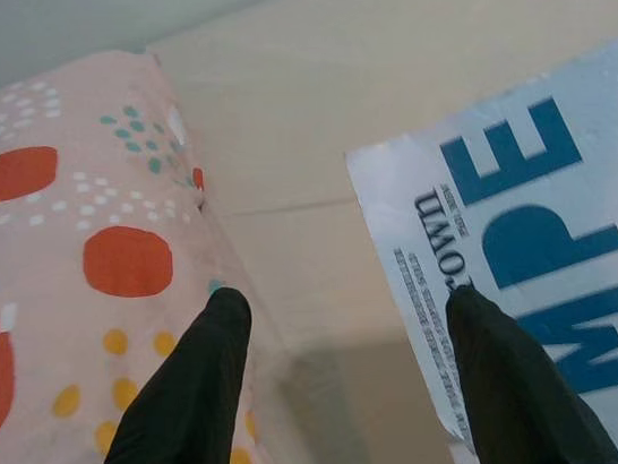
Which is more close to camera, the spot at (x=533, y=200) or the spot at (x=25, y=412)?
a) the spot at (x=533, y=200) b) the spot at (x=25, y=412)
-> a) the spot at (x=533, y=200)
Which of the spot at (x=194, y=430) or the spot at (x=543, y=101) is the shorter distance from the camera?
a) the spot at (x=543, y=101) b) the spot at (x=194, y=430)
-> b) the spot at (x=194, y=430)
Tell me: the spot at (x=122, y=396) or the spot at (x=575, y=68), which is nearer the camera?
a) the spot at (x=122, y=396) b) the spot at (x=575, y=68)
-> b) the spot at (x=575, y=68)
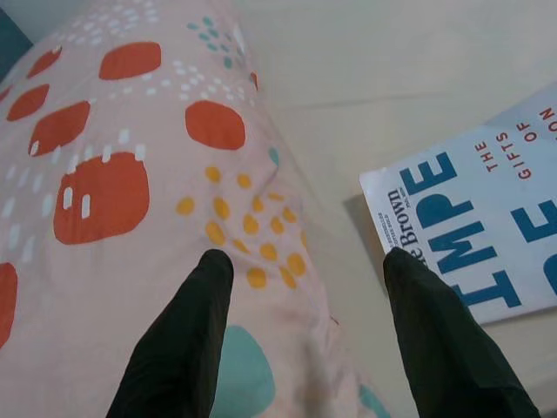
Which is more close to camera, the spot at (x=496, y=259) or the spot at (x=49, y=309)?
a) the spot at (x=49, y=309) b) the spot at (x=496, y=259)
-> a) the spot at (x=49, y=309)
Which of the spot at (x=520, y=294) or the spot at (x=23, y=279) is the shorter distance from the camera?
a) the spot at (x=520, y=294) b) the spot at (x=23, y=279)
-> b) the spot at (x=23, y=279)
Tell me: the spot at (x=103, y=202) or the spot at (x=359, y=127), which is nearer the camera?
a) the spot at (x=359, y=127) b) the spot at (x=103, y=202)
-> b) the spot at (x=103, y=202)
